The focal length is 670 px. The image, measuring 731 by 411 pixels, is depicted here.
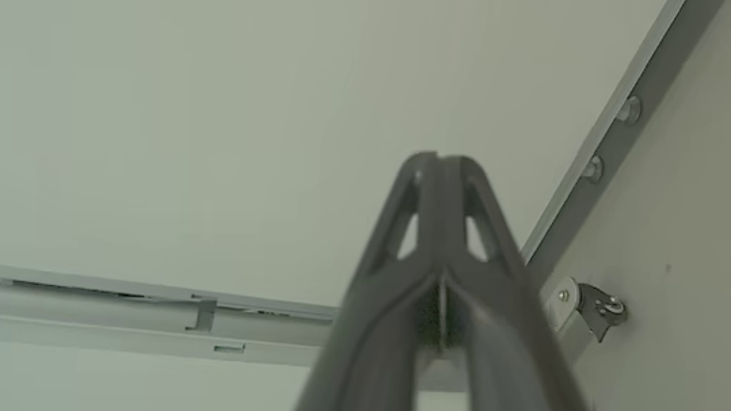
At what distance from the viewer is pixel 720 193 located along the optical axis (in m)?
0.62

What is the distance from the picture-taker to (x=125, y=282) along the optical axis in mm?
872

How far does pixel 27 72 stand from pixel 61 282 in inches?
11.86

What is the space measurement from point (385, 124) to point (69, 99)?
321mm

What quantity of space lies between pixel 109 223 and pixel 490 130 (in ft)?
1.48

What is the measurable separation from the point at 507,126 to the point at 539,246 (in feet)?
0.88

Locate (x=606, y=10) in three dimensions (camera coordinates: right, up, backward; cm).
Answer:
(24.2, 19.4, -62.9)

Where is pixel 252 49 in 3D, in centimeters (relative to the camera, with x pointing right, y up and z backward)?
(-11.1, 15.5, -65.4)

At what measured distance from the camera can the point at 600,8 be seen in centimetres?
62.7

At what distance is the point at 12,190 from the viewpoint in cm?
75.3

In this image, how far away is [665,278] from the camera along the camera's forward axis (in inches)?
27.18

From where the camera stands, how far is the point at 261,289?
89.1 cm

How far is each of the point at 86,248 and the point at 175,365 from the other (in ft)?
0.60

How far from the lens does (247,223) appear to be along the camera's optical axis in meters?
0.81

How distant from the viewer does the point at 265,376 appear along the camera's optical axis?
0.79 m

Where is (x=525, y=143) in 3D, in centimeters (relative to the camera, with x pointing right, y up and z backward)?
(18.3, 7.1, -74.2)

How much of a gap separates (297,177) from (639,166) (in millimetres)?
397

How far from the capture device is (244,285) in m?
0.88
